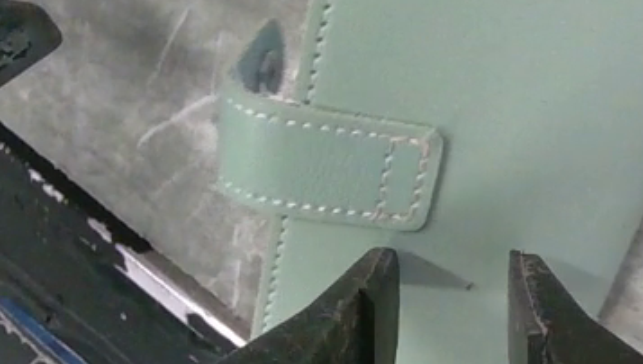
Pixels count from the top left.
Operator: What's the depth of the surface at (582, 152) in this frame (centimetres)?
Robot: It's about 14.2 cm away.
Operator: Does the camera see the surface at (528, 172) from a shorter distance than the surface at (72, 94)? (Y/N)
Robot: Y.
Operator: Guess how far the surface at (175, 289) is from the lens. Report lengths in centimetres.
Robot: Somewhere near 26.4 cm.
